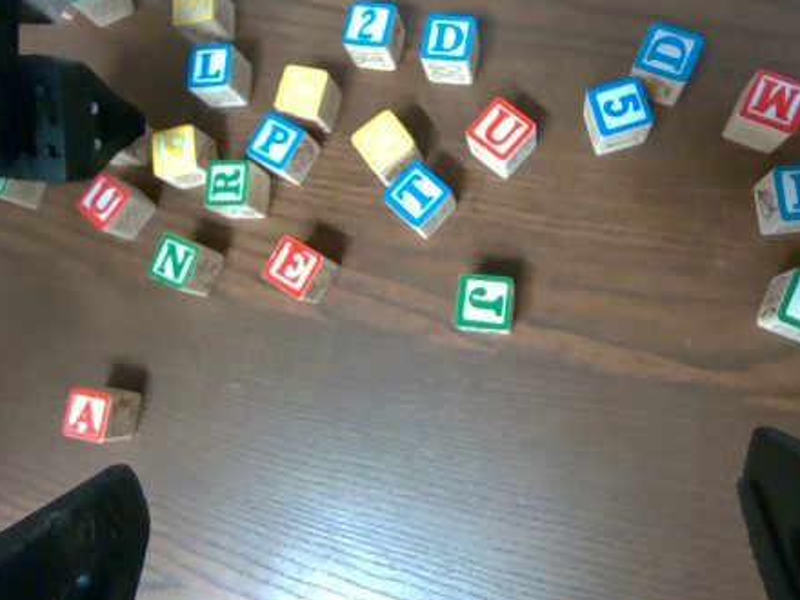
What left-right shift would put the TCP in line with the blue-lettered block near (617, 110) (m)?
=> The left-right offset of the blue-lettered block near (617, 110) with respect to the end effector is 0.107 metres right.
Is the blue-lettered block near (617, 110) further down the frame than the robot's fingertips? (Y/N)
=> N.
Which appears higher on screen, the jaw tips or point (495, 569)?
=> The jaw tips are higher in the photo.
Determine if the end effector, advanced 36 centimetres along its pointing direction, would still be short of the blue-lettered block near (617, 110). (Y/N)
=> N.
